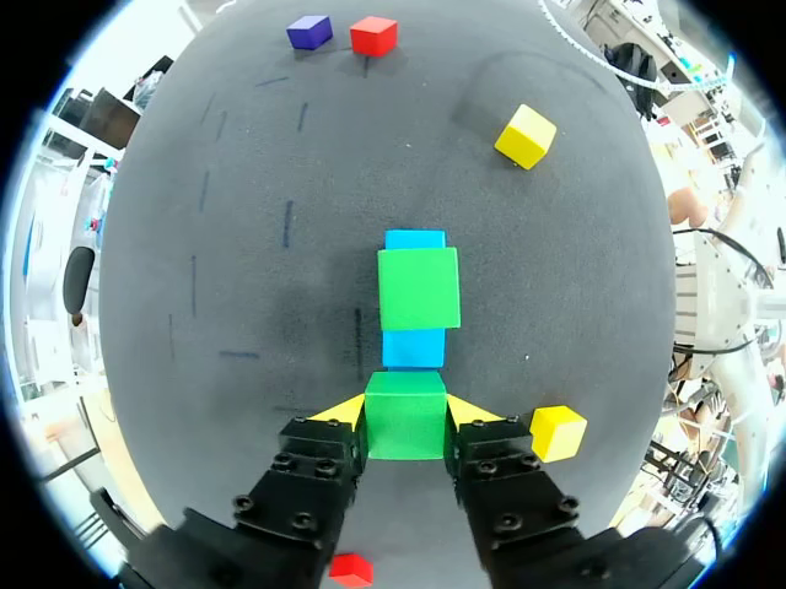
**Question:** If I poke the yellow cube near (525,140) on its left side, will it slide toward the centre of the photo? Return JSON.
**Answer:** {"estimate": "no"}

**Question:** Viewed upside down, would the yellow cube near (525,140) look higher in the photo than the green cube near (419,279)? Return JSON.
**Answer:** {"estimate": "no"}

